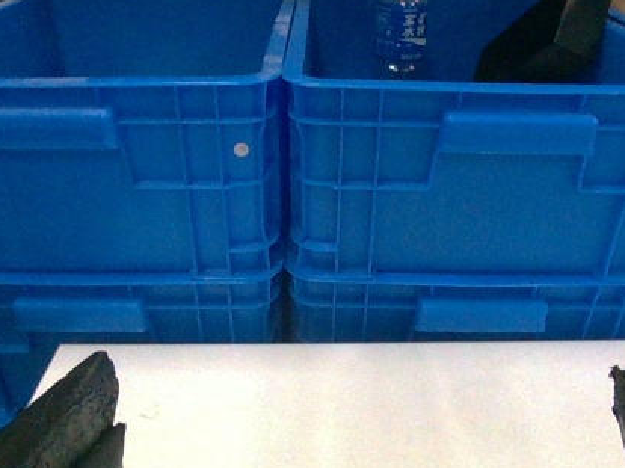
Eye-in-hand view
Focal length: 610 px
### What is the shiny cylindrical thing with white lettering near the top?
It looks like a can or bottle.

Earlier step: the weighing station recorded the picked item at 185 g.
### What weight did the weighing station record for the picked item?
185 g

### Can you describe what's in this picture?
Two blue plastic crates sit side by side at the edge of a pale tabletop, with a blue can or bottle with white lettering in the right one and dark gripper parts at the edges of the view.

### So how far is the spot at pixel (418, 222) from the desk near (367, 435) (centimeters)? Format: JSON
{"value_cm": 15.7}

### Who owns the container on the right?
The photo doesn't show who owns it, so I can't tell.

